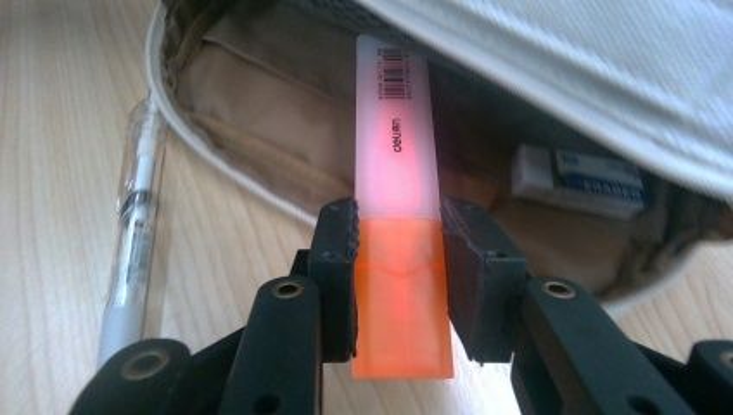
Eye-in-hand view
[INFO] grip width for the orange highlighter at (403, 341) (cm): 1.8
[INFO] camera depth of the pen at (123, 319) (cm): 12.9
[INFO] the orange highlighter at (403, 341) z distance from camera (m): 0.074
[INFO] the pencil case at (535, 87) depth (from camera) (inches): 3.3
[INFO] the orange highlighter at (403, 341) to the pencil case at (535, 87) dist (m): 0.062
